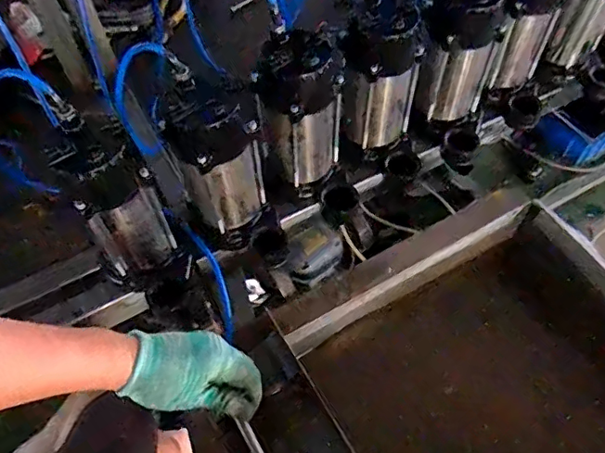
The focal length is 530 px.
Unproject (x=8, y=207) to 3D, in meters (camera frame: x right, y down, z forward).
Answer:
(-0.422, -0.028, 0.768)

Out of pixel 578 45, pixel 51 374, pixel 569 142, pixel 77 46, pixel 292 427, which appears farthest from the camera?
pixel 569 142

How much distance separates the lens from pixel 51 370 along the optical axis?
43.7 centimetres

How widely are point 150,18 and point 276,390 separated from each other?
73.8cm

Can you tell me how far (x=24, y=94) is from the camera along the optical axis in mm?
809

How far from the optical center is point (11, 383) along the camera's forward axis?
41.5 centimetres

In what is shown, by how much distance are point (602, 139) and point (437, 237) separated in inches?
50.74

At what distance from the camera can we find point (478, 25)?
2.231ft

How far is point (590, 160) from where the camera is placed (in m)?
1.77

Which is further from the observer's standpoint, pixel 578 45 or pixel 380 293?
pixel 578 45

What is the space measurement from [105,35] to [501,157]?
4.048 ft

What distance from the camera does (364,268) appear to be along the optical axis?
0.71 meters

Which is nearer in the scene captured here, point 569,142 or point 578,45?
point 578,45

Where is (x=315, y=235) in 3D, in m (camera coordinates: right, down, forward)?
(0.036, 0.024, 1.380)

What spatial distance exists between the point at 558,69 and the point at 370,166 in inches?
14.82

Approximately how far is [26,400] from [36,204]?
0.42m

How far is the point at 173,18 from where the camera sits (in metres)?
1.02

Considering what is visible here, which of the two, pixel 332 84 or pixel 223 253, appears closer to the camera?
pixel 332 84

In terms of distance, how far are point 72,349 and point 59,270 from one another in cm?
29.7

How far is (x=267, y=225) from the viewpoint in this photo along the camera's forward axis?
74.3 cm

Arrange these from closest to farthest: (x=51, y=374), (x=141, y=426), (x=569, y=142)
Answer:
(x=51, y=374), (x=141, y=426), (x=569, y=142)

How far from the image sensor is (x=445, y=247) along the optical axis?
74.2 cm

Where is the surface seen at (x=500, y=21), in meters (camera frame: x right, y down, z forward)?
(0.257, -0.265, 0.680)
